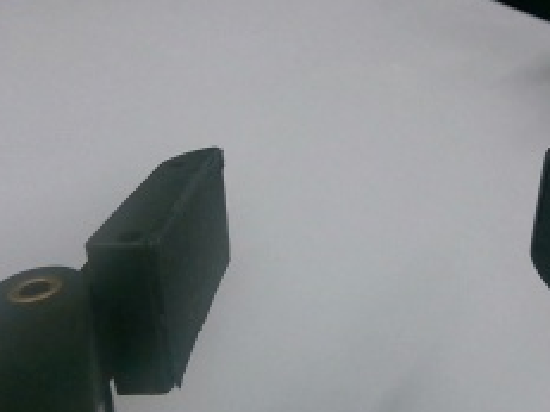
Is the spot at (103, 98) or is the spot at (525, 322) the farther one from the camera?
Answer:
the spot at (103, 98)
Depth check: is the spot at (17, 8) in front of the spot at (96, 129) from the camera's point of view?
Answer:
no
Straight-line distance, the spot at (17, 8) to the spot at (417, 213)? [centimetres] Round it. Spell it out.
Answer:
twenty-eight centimetres
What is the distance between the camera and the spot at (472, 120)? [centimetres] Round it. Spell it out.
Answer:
twenty-nine centimetres
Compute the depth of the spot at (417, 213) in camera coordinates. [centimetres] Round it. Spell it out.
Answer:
twenty-two centimetres
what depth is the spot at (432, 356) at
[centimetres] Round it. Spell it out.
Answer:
seventeen centimetres
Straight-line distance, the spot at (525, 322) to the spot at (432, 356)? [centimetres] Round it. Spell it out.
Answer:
four centimetres
